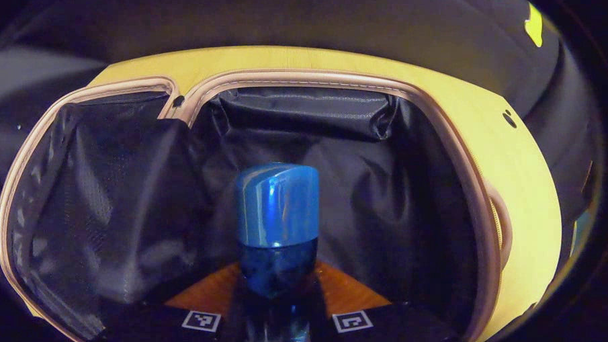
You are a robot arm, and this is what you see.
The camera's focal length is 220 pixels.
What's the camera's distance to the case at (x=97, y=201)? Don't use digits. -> Twelve centimetres.
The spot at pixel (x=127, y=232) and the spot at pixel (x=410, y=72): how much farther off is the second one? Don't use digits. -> Twenty-eight centimetres.
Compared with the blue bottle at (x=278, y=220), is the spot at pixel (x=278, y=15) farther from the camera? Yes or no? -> Yes.
